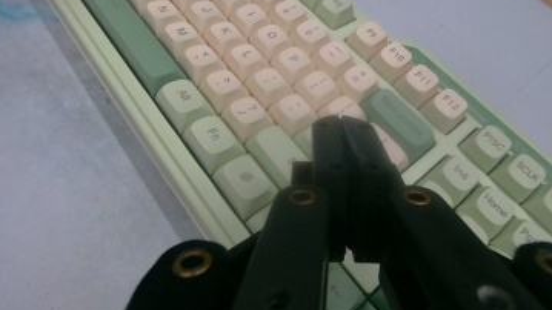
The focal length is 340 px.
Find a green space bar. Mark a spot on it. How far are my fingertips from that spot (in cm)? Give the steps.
Where the fingertips would meet: at (339, 154), depth ~ 11.2 cm
Green space bar: at (154, 66), depth ~ 15.0 cm
Ahead = object depth - fingertip depth = 15.0 - 11.2 = 3.8 cm
Right of the fingertips ~ -8.0 cm
Down from the fingertips ~ -3.7 cm
Total distance = sqrt(ahead**2 + right**2 + down**2) = sqrt(3.8**2 + (-8.0)**2 + (-3.7)**2) = 9.6 cm
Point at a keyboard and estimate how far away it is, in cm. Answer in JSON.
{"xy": [236, 51], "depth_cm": 16.3}
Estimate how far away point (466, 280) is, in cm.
5.2
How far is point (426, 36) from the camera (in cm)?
26.1
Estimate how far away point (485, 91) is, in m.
0.24
